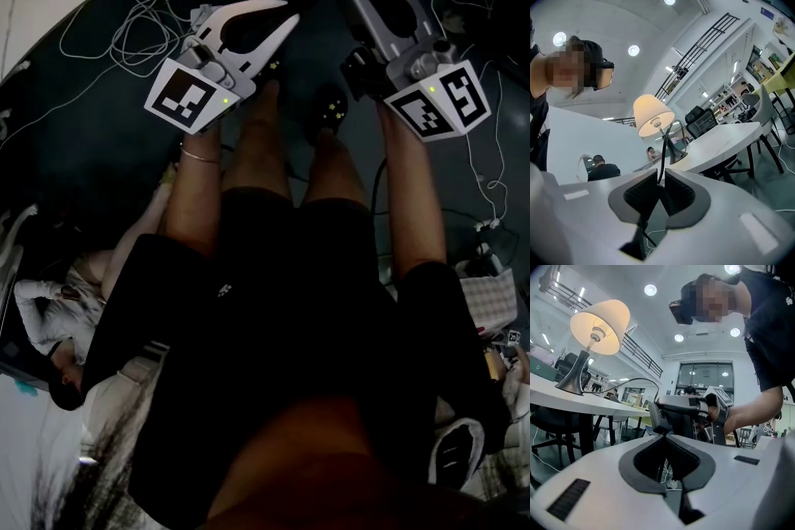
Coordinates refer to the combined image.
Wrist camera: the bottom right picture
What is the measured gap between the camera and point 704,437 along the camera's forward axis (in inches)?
5.34

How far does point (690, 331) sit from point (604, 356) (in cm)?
452.0

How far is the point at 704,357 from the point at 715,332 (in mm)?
1639

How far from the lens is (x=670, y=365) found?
17.809ft

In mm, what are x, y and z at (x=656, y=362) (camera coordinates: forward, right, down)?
(4979, -438, -2356)

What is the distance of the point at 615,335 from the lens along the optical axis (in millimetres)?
175

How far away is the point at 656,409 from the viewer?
0.139 metres

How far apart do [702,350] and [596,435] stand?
19.691ft

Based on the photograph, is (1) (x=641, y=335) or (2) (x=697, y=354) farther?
(2) (x=697, y=354)

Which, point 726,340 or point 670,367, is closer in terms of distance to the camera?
point 726,340

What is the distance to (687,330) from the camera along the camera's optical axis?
3.563 meters

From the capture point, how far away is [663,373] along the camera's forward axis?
18.071ft

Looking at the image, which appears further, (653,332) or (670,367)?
(670,367)

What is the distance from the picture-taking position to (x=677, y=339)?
3823 millimetres

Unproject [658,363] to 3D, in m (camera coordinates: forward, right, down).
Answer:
(5.211, -0.275, -2.384)

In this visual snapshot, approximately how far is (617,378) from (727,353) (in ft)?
24.766

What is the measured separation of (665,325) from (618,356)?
10.900ft

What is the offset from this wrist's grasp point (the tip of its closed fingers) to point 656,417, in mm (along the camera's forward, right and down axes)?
(12, -19, -21)

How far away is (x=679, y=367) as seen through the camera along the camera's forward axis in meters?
5.162

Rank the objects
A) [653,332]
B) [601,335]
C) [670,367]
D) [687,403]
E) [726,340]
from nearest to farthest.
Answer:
1. [687,403]
2. [601,335]
3. [726,340]
4. [653,332]
5. [670,367]

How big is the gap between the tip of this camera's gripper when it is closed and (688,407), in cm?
5.9

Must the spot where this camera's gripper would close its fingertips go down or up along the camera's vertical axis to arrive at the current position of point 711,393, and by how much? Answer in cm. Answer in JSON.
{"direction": "up", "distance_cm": 6.3}

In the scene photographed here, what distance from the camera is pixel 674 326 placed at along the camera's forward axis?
355.3 centimetres

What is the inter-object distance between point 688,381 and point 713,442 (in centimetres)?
507.0

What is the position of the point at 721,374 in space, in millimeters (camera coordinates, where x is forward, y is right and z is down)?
(3911, 3547, -1385)

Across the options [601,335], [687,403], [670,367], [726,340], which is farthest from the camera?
[670,367]

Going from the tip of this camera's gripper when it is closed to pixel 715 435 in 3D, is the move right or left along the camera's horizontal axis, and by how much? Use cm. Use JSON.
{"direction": "right", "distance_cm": 9.1}
